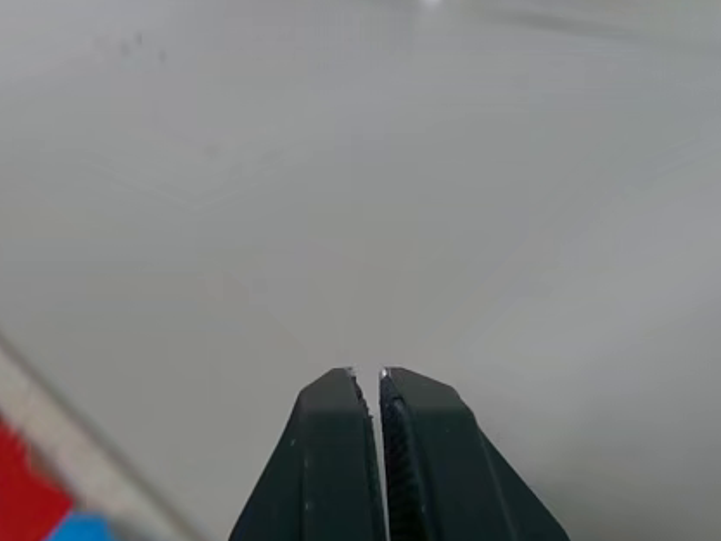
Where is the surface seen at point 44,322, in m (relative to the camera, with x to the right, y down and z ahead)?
(-0.070, 0.011, 0.145)

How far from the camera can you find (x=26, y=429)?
119 millimetres

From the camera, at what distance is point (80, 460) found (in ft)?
0.371

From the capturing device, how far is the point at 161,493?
0.352ft

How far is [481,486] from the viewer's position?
6.9cm

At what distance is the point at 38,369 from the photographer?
0.438 feet

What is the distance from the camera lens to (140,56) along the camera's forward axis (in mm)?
248

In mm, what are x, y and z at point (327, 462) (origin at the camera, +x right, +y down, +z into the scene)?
(-3, 20, 70)

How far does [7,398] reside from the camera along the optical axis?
0.125 m

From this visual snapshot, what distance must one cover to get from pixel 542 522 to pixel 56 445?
0.088m

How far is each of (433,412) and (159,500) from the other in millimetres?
52

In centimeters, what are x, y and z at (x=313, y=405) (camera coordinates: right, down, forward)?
(-0.6, 1.6, 8.2)

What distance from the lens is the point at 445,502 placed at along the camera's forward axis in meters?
0.067

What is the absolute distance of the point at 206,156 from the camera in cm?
18.9
